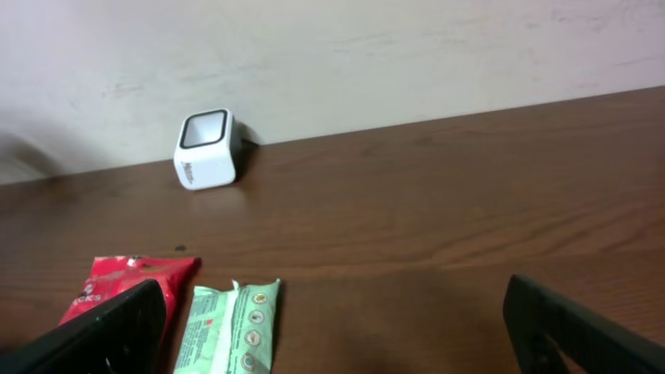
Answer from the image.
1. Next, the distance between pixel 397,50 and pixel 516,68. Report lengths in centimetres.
~19.6 cm
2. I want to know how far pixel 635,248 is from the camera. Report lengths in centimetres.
~28.7 cm
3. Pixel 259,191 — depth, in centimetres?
~48.7 cm
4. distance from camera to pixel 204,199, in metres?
~0.498 m
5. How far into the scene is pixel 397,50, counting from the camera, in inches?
~21.0 in
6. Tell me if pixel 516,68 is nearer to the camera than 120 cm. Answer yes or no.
yes
